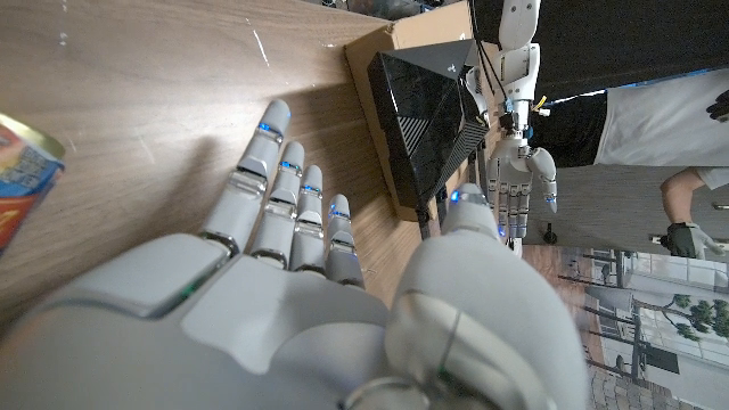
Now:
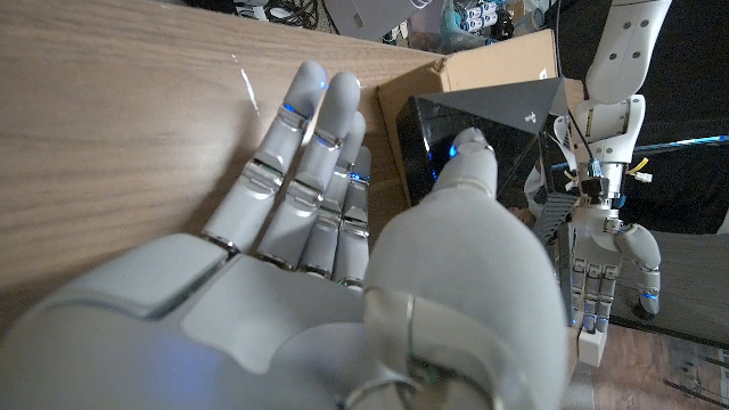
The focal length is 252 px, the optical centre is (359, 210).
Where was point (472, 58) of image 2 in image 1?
[412, 23]
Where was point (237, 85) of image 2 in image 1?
[252, 42]
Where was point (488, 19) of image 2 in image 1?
out of view
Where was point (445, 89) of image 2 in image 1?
[396, 46]
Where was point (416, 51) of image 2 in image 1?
[368, 17]
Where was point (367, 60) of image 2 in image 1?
[335, 24]
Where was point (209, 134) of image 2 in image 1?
[239, 78]
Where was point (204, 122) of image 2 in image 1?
[235, 69]
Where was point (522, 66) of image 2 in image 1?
[446, 30]
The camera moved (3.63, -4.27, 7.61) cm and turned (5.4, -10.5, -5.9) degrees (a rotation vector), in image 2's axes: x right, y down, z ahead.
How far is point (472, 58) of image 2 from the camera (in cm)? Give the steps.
Match in image 1: (412, 23)
Lens distortion: small, but non-square pixels can throw off triangulation
Depth ~ 18.9 cm
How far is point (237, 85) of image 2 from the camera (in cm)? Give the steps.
Match in image 1: (252, 42)
Lens distortion: small, but non-square pixels can throw off triangulation
Depth ~ 14.6 cm
